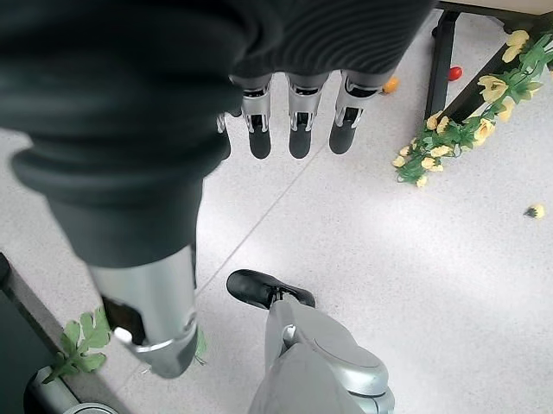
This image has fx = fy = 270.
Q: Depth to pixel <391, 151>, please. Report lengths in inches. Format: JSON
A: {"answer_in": 24.2}
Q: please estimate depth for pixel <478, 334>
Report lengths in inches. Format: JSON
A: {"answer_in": 21.0}
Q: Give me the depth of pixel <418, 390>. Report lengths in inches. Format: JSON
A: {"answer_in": 20.8}
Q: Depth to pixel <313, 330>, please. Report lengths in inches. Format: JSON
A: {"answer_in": 12.2}
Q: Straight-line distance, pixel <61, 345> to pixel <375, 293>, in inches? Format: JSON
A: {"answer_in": 27.1}
